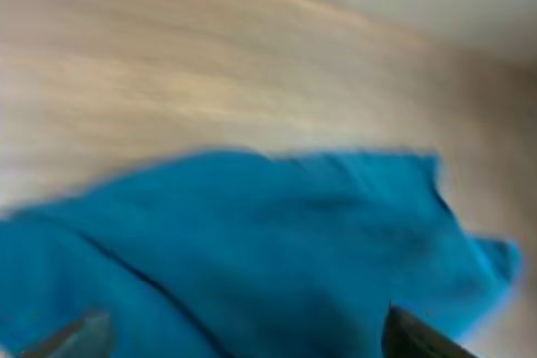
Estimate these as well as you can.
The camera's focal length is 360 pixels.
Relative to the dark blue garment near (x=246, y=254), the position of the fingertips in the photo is lower.
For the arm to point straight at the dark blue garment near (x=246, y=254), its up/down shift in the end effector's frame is 11 cm down.
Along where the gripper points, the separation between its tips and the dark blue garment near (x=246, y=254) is 19 cm.
